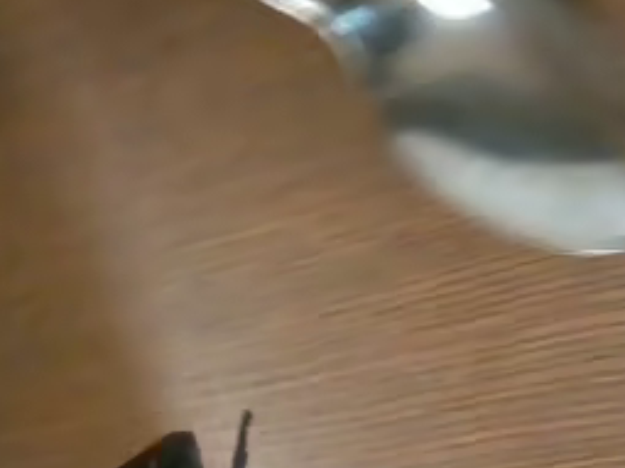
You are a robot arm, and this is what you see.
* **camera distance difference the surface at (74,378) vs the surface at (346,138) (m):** 0.050
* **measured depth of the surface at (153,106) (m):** 0.174
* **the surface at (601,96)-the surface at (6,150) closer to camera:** surface at (601,96)
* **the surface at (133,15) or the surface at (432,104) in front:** surface at (432,104)
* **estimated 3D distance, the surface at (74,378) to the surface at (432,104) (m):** 0.117
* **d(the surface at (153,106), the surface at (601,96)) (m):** 0.092
